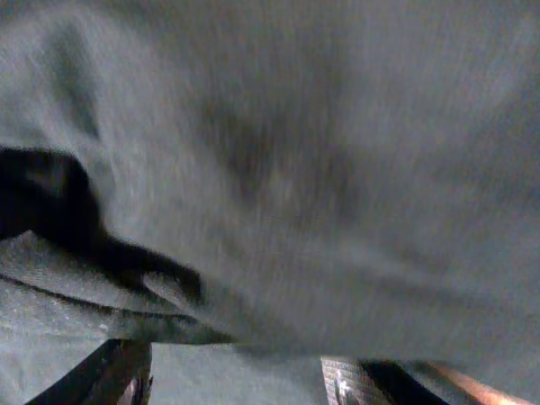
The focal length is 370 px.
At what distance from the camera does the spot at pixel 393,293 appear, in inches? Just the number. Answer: 3.5
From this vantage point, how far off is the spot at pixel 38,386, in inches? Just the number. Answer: 5.6
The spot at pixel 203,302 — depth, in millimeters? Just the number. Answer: 96
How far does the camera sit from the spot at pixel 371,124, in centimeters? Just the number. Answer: 7.7
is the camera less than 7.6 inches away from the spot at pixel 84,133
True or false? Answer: True
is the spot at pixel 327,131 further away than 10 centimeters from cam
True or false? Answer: False
